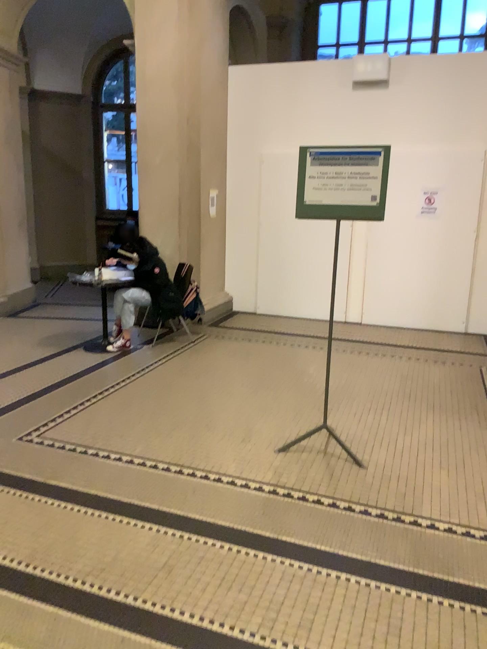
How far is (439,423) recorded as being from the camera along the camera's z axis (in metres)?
3.79

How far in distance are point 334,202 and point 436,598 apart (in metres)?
1.99

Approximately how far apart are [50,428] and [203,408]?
1.07 meters

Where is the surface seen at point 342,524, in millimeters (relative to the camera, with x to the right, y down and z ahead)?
(480, 997, 2588)

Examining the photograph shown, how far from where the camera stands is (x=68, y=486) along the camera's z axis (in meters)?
2.84

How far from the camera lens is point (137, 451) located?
327 cm

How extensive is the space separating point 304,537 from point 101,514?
3.20 feet

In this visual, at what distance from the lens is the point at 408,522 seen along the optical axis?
2.63m

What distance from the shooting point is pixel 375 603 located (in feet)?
6.80

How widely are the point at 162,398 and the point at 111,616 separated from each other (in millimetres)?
2232

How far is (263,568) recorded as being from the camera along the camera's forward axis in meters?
2.26

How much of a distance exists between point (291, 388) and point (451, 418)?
4.12 ft

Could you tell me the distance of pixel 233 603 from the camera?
2.07 meters

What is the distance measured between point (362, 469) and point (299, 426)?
0.68 meters

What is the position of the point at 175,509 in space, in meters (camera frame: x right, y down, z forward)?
(-0.33, 0.95, 2.66)

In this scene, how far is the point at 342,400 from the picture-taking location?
4.22 m

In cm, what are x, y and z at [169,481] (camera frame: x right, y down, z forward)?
(-39, 89, 293)

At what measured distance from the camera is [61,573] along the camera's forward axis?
2.20m
